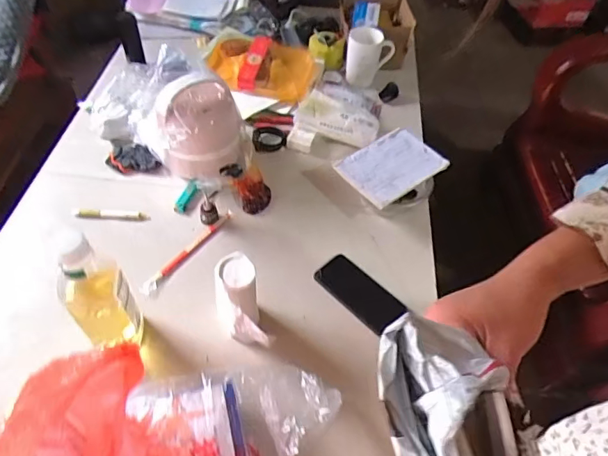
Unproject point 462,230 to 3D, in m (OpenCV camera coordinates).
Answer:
(0.437, 0.007, 1.272)

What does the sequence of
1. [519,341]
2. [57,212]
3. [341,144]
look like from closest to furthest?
[519,341] < [57,212] < [341,144]

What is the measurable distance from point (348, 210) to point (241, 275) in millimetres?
316

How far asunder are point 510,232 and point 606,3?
1682mm

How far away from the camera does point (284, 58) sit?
1.009 m

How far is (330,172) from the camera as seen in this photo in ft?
3.067

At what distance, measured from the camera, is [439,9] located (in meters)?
2.102

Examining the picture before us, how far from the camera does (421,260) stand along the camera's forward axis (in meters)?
0.810

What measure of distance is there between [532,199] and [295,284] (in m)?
0.796

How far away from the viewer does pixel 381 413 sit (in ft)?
2.170

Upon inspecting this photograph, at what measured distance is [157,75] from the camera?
735 mm

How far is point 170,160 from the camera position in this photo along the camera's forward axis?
0.845 metres

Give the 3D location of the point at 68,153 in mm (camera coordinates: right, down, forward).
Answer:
(-455, -145, 895)

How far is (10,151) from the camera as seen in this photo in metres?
1.113

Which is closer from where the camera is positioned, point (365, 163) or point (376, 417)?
point (376, 417)

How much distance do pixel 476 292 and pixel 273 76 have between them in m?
0.744

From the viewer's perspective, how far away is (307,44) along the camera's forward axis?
112.8 centimetres

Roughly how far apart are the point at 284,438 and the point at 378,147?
1.888ft

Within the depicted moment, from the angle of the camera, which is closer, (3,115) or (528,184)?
(3,115)

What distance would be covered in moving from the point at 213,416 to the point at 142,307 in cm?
25.4

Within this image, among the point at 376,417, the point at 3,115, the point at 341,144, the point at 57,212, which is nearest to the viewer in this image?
the point at 376,417

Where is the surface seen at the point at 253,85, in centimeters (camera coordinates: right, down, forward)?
(-10.6, -29.8, 97.0)

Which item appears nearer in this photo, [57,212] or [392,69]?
[57,212]
